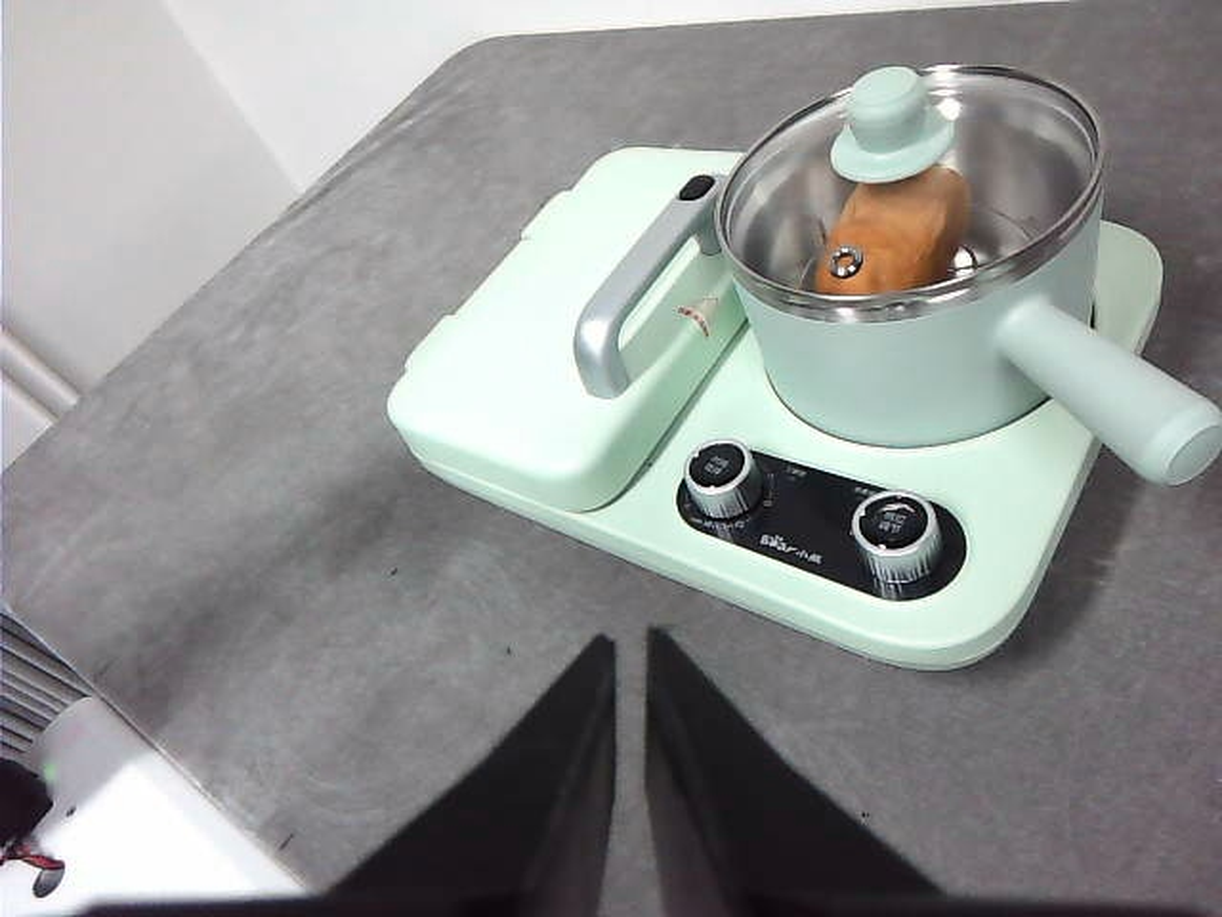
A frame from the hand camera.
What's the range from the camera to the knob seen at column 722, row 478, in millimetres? approximately 390 millimetres
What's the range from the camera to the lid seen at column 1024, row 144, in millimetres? approximately 373 millimetres
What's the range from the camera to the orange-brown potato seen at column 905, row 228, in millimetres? approximately 361 millimetres
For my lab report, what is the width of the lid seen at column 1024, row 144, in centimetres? approximately 9.8 centimetres
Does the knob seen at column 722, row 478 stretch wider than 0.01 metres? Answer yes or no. yes
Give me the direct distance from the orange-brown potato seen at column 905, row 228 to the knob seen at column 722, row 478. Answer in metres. approximately 0.132 metres
